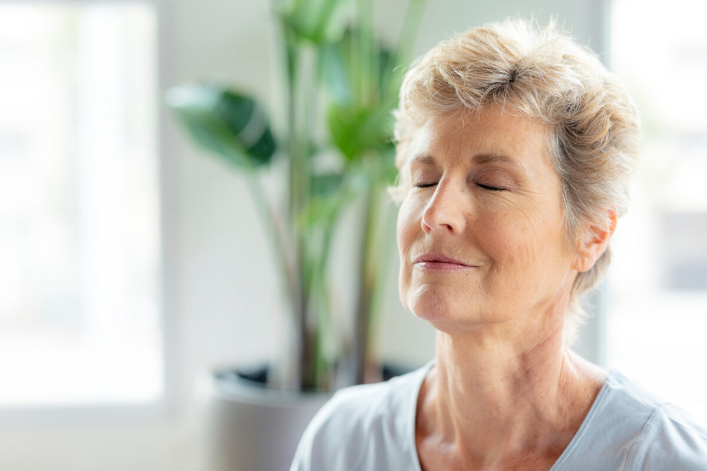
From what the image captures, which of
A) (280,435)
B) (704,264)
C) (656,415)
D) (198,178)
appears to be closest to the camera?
(656,415)

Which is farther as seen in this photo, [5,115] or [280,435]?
[5,115]

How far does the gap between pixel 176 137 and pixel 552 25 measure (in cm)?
213

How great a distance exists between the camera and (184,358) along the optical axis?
9.82ft

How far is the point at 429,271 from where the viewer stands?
1001 mm

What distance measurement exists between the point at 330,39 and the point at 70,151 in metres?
1.54

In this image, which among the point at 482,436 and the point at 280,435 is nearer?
the point at 482,436

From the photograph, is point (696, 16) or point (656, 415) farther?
point (696, 16)

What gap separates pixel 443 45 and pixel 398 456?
0.70 m

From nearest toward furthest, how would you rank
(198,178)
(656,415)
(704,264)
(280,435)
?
(656,415) < (280,435) < (704,264) < (198,178)

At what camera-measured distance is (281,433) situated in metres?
2.10

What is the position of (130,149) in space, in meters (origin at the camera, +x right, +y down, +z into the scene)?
(-1.03, -0.40, 3.08)

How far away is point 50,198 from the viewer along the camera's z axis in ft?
10.1

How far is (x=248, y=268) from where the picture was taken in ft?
9.68

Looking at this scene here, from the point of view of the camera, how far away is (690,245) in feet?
8.20

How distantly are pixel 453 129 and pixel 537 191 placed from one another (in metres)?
0.16

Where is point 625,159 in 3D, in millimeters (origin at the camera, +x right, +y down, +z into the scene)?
(434, -121, 1062)

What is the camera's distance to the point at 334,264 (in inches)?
115

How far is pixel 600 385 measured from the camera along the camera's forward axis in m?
1.08

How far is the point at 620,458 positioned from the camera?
0.96 metres

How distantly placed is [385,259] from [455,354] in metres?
1.63

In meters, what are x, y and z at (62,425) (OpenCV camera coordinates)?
(-1.32, 0.86, 3.02)

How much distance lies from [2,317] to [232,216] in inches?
47.7
